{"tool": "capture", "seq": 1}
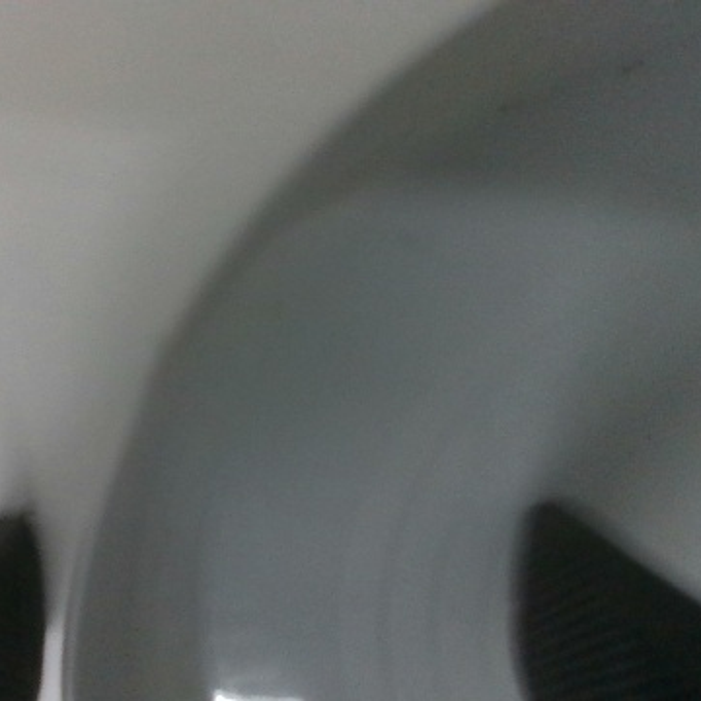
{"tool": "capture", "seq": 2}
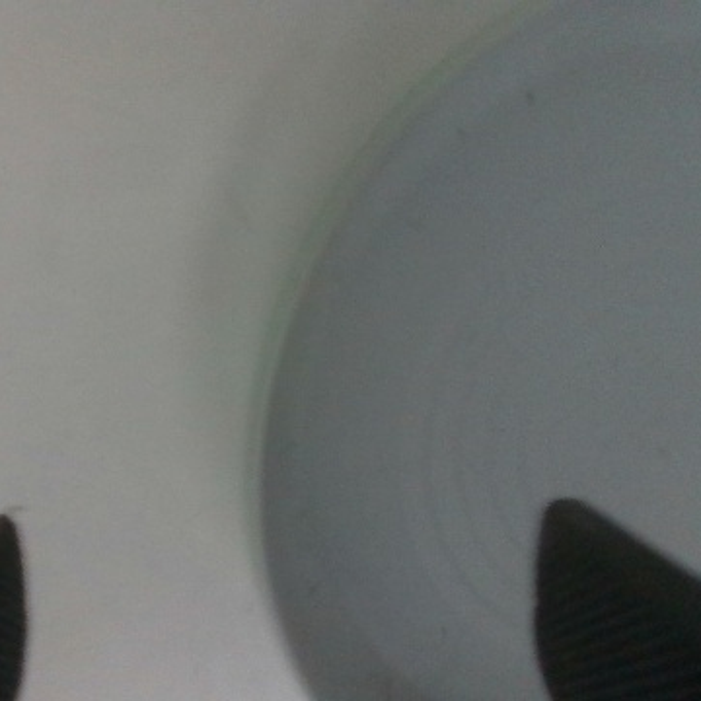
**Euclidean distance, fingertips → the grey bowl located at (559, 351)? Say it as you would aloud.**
nine centimetres

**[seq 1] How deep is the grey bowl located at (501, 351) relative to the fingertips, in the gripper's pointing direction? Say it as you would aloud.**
one centimetre

